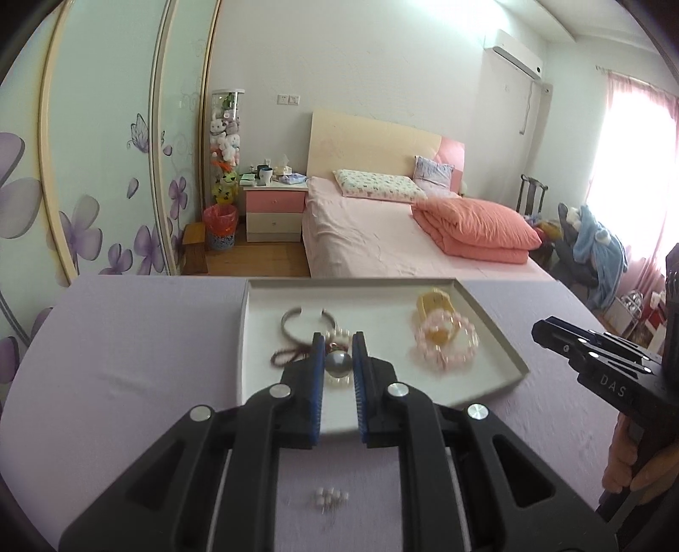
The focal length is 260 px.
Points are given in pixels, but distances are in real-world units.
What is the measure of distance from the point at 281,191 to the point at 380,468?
6.013 feet

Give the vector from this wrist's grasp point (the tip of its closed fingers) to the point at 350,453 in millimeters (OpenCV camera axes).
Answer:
(11, 120, 62)

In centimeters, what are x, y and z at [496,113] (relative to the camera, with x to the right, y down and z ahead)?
(169.2, -175.4, 199.6)

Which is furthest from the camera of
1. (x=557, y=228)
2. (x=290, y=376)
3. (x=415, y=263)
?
(x=557, y=228)

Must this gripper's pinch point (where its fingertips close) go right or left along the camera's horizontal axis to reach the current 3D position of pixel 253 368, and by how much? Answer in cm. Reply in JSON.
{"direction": "left", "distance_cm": 8.9}

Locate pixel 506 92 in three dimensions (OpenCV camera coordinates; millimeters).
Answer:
(1824, -2016, 1848)

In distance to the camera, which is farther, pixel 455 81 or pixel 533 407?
pixel 455 81

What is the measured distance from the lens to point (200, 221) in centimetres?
193.4

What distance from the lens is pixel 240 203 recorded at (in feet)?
6.261

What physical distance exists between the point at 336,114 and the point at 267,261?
4.201 feet

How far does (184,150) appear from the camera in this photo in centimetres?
138.6

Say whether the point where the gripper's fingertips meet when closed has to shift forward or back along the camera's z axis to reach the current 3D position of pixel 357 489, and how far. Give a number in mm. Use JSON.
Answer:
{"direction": "forward", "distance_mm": 33}

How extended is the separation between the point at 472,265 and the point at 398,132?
4.582ft

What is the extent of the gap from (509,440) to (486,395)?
0.737ft

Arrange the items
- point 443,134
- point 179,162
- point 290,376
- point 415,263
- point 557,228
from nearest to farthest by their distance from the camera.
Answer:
point 290,376
point 415,263
point 179,162
point 557,228
point 443,134

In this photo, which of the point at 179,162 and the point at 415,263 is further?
the point at 179,162

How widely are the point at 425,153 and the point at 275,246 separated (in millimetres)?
1557

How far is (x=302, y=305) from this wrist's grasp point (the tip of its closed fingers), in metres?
0.218

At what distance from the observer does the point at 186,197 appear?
1.567m

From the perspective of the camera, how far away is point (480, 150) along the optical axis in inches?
87.43

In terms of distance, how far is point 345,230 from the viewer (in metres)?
1.304

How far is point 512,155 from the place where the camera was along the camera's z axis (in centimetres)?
230.5

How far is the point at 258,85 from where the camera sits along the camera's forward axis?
1558 mm

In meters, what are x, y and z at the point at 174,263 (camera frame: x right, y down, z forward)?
(-1.006, -0.083, 1.373)

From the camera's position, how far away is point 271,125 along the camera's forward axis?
5.834ft

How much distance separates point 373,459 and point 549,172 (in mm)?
3331

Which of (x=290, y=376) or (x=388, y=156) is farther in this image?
(x=388, y=156)
